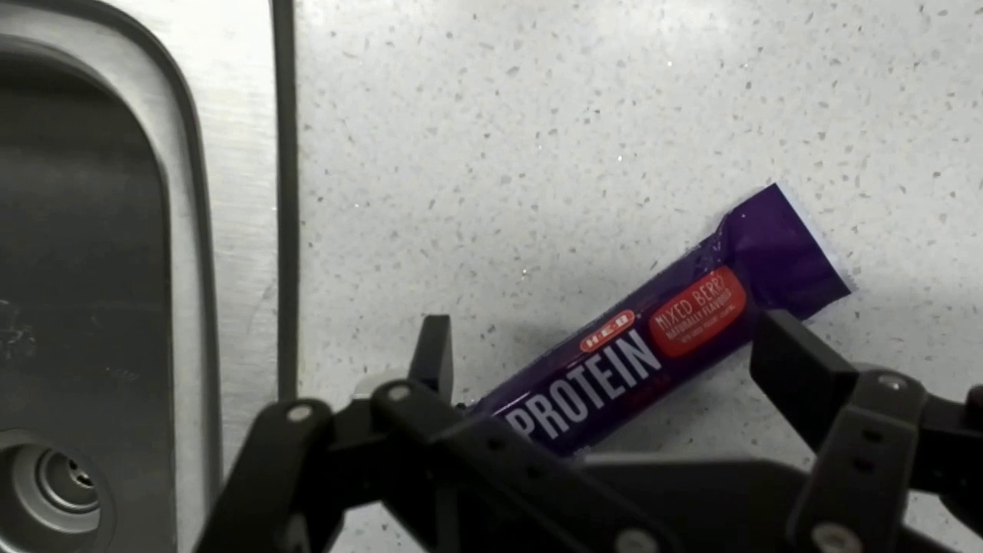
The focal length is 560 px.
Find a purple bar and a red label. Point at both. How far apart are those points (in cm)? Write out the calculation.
Purple bar: at (759, 267), depth ≈ 18.9 cm
Red label: at (697, 313), depth ≈ 19.0 cm
Offset across the image ≈ 2.6 cm
Depth offset = 19.0 - 18.9 = 0.1 cm
Distance = sqrt(offset across the image^2 + depth offset^2) = sqrt(2.6^2 + 0.1^2) = 2.6 cm
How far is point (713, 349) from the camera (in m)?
0.193
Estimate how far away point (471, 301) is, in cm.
21.0
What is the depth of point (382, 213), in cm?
20.4
